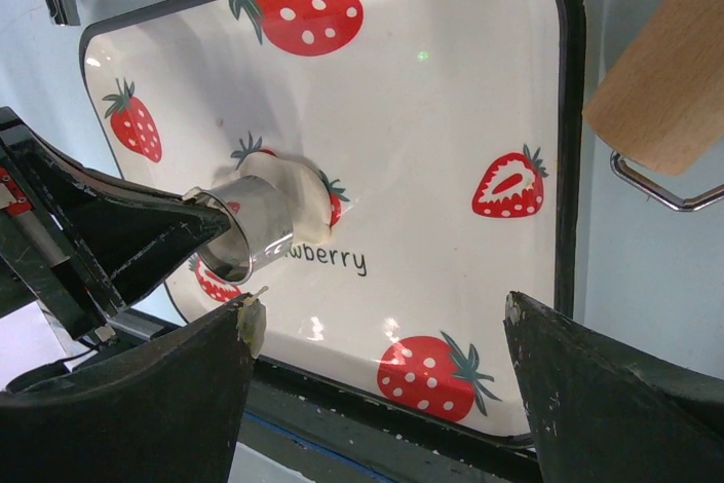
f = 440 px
**For the next grasp on the rolling pin located at column 714, row 48, shift left or shift right?**
Easy: right.

**Project the fingertip-to-rolling pin located at column 714, row 48 vector onto the approach axis: how long is it? A rough figure will do.**
About 0.03 m.

**Is the separation between the strawberry-print tray located at column 399, row 93 and the tool tip below 0.3 m? (Y/N)**
Y

